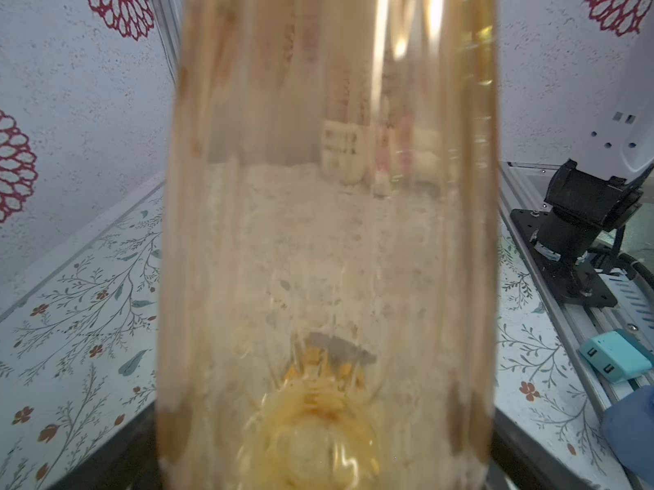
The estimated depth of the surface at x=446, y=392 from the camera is 7.3 centimeters.
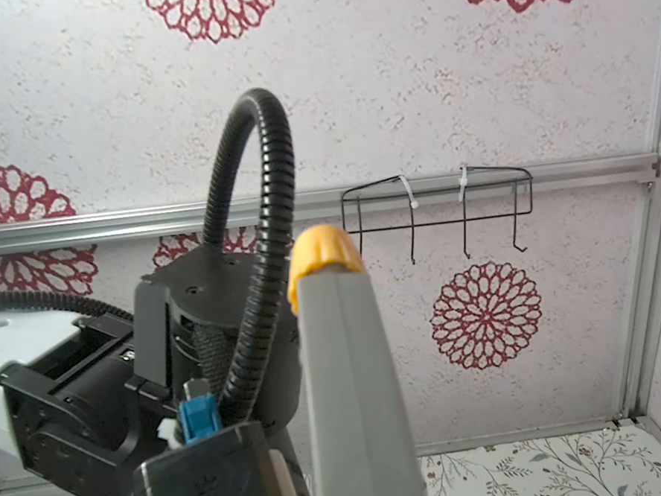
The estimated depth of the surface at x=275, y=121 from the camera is 14.3 centimeters.
